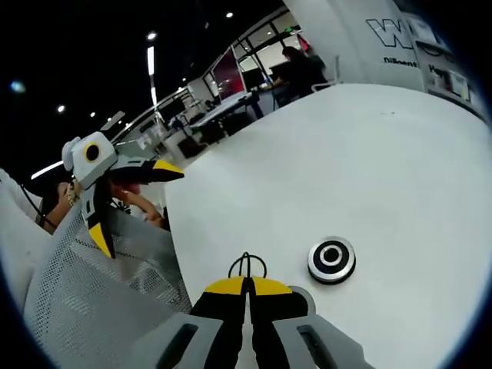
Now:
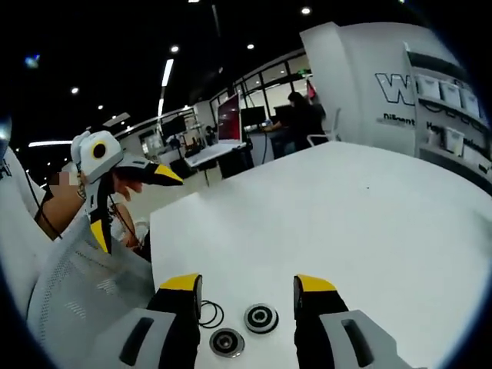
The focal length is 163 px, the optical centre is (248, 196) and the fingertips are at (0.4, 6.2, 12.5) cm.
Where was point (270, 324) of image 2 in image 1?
[347, 267]
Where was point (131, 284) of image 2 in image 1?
[148, 259]
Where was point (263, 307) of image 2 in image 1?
[334, 241]
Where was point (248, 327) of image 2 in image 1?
[316, 276]
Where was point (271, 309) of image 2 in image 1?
[345, 244]
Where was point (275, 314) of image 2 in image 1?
[352, 249]
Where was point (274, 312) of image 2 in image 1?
[350, 248]
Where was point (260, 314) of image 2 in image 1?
[332, 251]
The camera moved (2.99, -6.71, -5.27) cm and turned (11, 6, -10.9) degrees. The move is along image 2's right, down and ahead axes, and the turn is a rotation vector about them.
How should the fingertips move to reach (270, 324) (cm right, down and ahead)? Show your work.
Match in image 1: (347, 267)
Lens distortion: too large to triangulate
Estimated depth ≈ 15.4 cm
Right of the camera ≈ 2.8 cm
Down from the camera ≈ 15.8 cm
Offset = (right, down, depth) - fingertips = (2.8, 15.8, 15.4) - (0.4, 6.2, 12.5) = (2.4, 9.6, 2.9) cm
Would closing now pinch that exact spot? no
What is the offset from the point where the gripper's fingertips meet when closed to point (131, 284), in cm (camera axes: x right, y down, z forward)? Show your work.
Match in image 1: (148, 259)
Lens distortion: too large to triangulate
Estimated depth ≈ 22.0 cm
Right of the camera ≈ -22.4 cm
Down from the camera ≈ 16.9 cm
Offset = (right, down, depth) - fingertips = (-22.4, 16.9, 22.0) - (0.4, 6.2, 12.5) = (-22.8, 10.7, 9.5) cm
Would closing now pinch that exact spot? no
